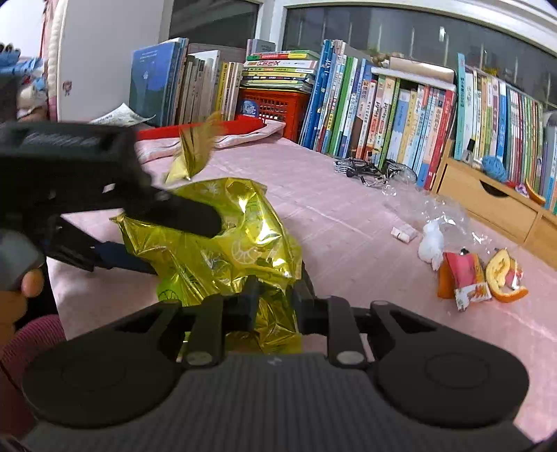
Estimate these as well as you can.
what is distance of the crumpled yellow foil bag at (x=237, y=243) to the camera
I'd say 0.156 meters.
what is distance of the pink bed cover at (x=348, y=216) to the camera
I'd say 0.333 meters.
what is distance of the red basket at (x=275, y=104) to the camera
I'd say 0.658 meters.
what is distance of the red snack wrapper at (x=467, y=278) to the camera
I'd say 0.191 meters.
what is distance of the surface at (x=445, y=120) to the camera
I'd say 0.417 meters.
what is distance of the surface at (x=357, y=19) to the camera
I'd say 0.685 meters.
